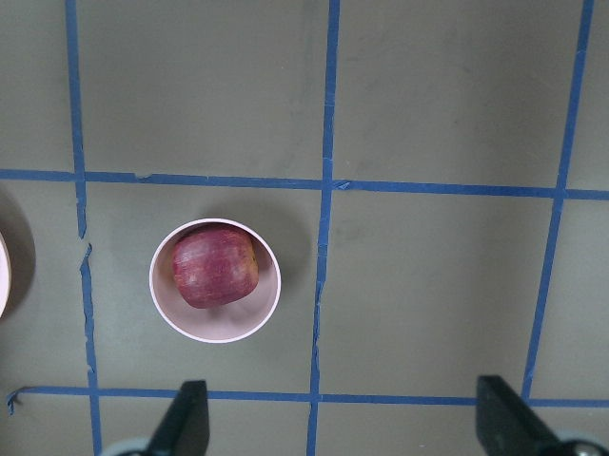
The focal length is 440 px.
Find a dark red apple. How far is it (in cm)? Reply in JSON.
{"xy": [214, 258], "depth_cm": 38.8}
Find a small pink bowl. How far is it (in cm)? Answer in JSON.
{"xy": [231, 322], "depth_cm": 43.5}
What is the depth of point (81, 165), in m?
0.43
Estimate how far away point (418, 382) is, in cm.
48.5
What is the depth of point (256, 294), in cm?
44.0
